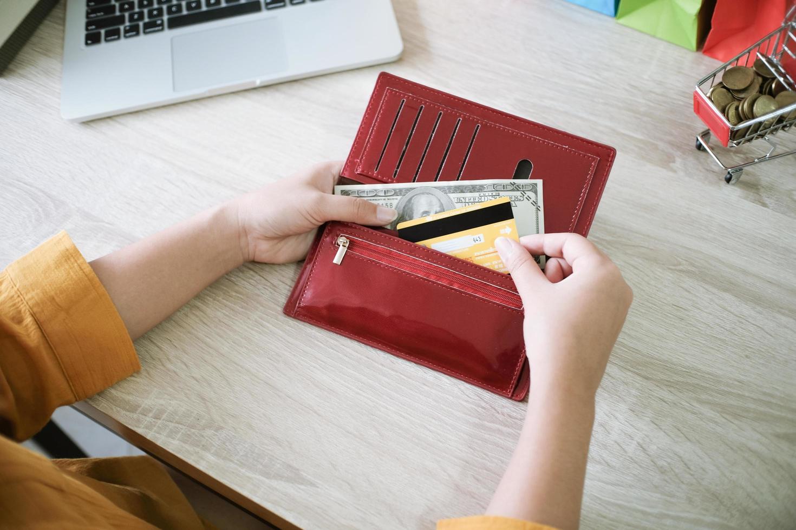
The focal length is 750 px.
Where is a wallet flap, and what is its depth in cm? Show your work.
Pixel: (475, 148)
Opposite edges: (363, 123), (604, 182)
Size in pixels = √((604 - 363)² + (182 - 123)²) = 248 px
Real size ≈ 18.2 cm
Depth = focal length · real size / size in pixels = 750 · 18.2 / 248 = 55.0 cm
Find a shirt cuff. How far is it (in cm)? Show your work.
Pixel: (74, 316)
Opposite edges: (37, 247), (111, 384)
Size in pixels = √((111 - 37)² + (384 - 247)²) = 156 px
Real size ≈ 10.6 cm
Depth = focal length · real size / size in pixels = 750 · 10.6 / 156 = 51.0 cm
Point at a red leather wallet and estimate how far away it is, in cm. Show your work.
Pixel: (435, 279)
Opposite edges: (387, 351), (504, 113)
Size in pixels = √((504 - 387)² + (351 - 113)²) = 265 px
Real size ≈ 19.2 cm
Depth = focal length · real size / size in pixels = 750 · 19.2 / 265 = 54.3 cm
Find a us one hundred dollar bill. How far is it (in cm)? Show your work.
Pixel: (455, 199)
Opposite edges: (334, 192), (543, 203)
Size in pixels = √((543 - 334)² + (203 - 192)²) = 209 px
Real size ≈ 15.1 cm
Depth = focal length · real size / size in pixels = 750 · 15.1 / 209 = 54.2 cm
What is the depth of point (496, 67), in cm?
63.9
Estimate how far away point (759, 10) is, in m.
0.59
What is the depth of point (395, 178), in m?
0.56
